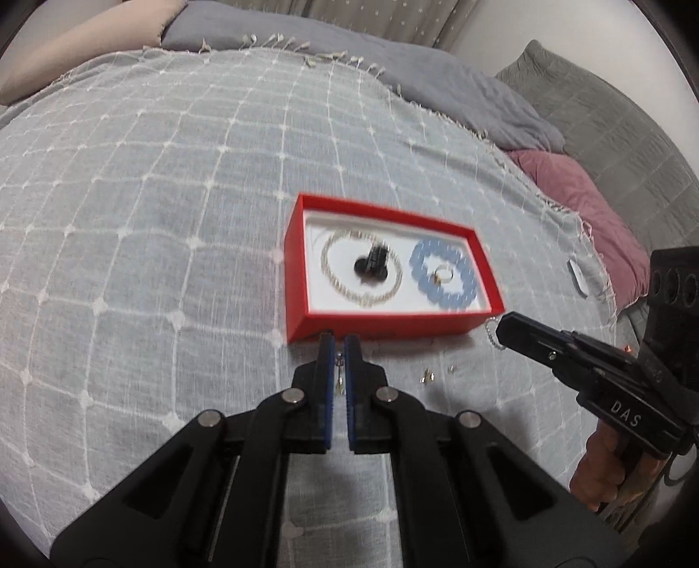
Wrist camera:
In camera coordinates, the red box seen at (384, 326) has a depth of 6.8 in.
In the real scene, the grey checked blanket seen at (153, 218) and the red box seen at (384, 326) are separated by 8.3 in, point to point.
Of the two, the grey checked blanket seen at (153, 218) and the spot at pixel (547, 244), the one nearest the camera is the grey checked blanket seen at (153, 218).
The camera sees the spot at pixel (465, 448) at a depth of 2.1 in.
The range from the camera to the spot at pixel (399, 181) is 13.6 in.
The range offset of the spot at pixel (234, 136) beyond the spot at pixel (306, 497) is 6.0 in.
Of the spot at pixel (416, 434) and the spot at pixel (441, 323), the one with the larger depth is the spot at pixel (441, 323).
